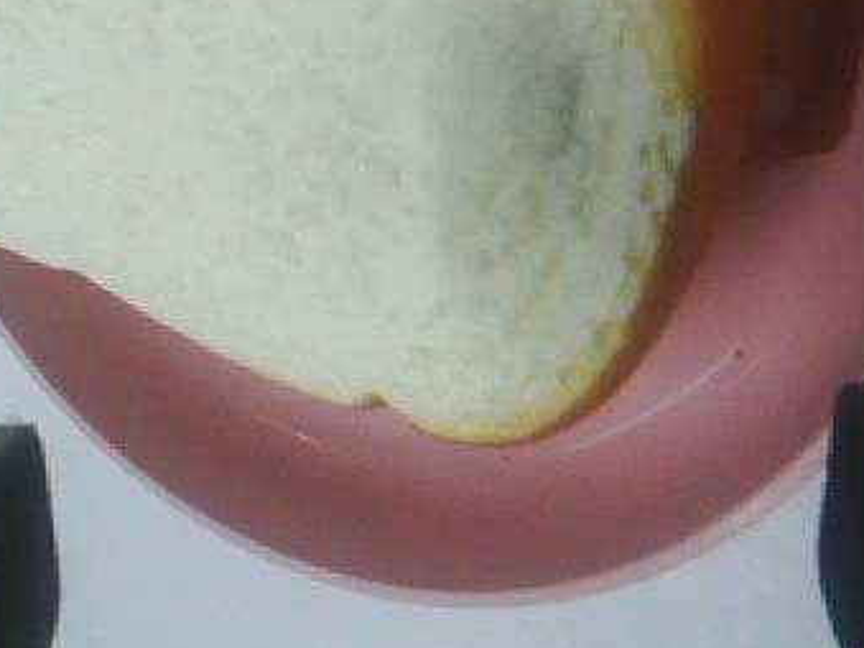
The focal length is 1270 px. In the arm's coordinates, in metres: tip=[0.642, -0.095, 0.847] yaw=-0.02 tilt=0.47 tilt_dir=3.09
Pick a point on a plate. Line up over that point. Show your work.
Plate: at (811, 289)
Where the gripper would land: (584, 289)
Gap right in the picture ~ 0.023 m
Gap up in the picture ~ -0.014 m
Picture right, in the arm's axes = (cos(yaw), sin(yaw)) = (cos(-0.02), sin(-0.02)) = (1.000, -0.020)
Picture up, in the arm's axes = (-sin(yaw), cos(yaw)) = (0.020, 1.000)
Move = gap right * picture right + gap up * picture up = 0.023 * (1.000, -0.020) + (-0.014) * (0.020, 1.000) = (0.023, -0.014) m
Goal = tip + move = (0.642, -0.095) + (0.023, -0.014) = (0.665, -0.109) m
Length of the move = sqrt(0.023**2 + (-0.014)**2) = 0.027 m
Lined up before moving (within 0.02 m)? 0.027 >= 0.02, so no
